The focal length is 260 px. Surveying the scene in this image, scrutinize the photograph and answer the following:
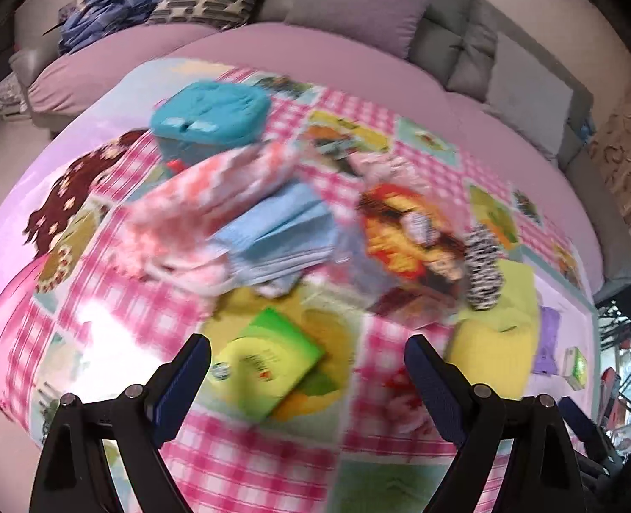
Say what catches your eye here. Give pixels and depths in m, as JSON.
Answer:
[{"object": "tablecloth", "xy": [239, 475], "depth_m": 0.119}, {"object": "green tissue pack", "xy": [265, 369], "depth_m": 0.142}]

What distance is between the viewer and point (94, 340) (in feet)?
0.440

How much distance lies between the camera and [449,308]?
0.157 m

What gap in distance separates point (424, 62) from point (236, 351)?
1020mm

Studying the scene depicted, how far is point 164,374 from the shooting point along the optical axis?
0.241 ft

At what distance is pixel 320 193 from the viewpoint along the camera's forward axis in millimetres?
250

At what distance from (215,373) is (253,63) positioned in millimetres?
521

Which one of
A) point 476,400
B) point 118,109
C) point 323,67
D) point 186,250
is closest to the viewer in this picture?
point 476,400

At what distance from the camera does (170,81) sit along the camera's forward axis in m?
0.298

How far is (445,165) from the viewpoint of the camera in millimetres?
340

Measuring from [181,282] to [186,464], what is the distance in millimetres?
124

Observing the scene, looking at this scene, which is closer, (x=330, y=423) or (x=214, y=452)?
(x=214, y=452)

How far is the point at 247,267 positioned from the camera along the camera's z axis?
164mm

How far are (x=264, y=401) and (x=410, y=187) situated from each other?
0.617 feet

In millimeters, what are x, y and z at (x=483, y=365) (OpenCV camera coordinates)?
(130, 81, 155)

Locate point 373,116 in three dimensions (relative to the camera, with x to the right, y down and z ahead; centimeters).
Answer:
(9.0, -21.5, 35.1)

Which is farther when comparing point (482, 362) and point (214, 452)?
point (482, 362)

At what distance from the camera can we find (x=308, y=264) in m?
0.195
